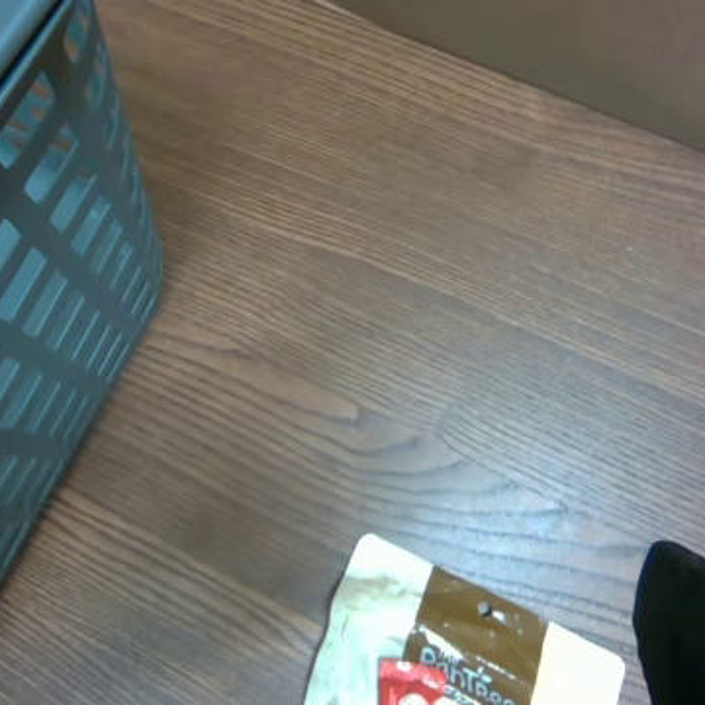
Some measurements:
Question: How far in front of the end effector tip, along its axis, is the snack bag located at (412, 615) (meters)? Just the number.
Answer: 0.180

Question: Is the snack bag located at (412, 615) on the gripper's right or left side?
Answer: right

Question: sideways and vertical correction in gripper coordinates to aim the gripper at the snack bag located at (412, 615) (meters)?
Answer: right by 0.067 and down by 0.211

